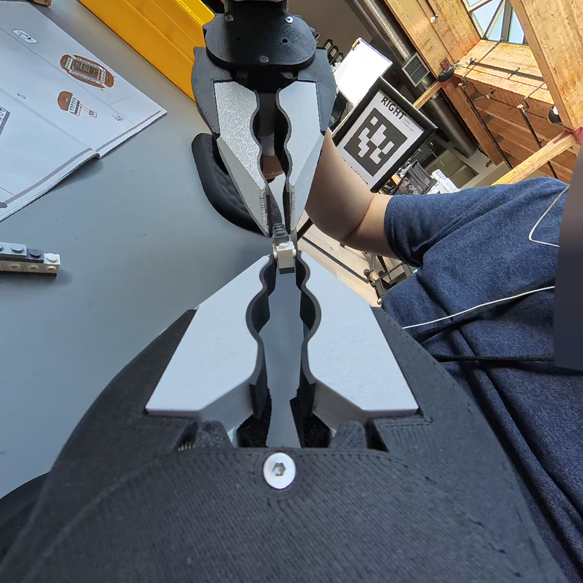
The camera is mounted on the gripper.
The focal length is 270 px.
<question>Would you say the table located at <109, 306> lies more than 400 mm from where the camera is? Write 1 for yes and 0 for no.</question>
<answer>0</answer>
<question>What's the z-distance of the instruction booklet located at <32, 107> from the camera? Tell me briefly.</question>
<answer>230 mm.</answer>
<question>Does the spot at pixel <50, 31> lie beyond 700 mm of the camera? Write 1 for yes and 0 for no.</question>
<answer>0</answer>
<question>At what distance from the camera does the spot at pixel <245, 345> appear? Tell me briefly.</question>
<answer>About 82 mm.</answer>
